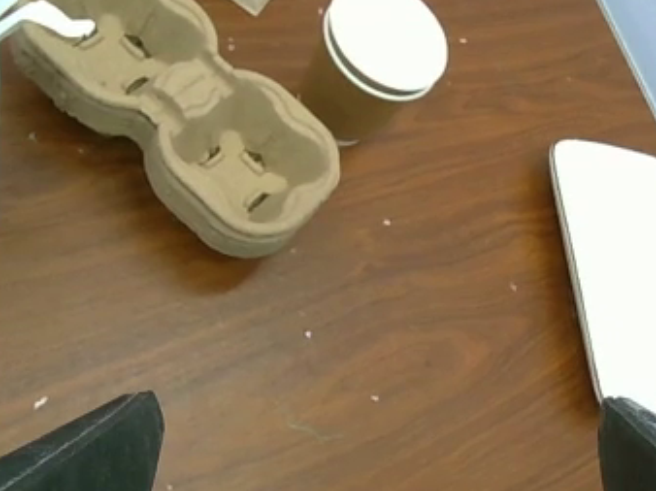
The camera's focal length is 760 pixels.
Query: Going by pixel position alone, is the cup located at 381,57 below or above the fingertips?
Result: Above.
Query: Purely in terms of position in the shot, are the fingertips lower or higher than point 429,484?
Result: Higher.
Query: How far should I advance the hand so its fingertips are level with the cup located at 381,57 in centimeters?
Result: Approximately 37.3 cm.
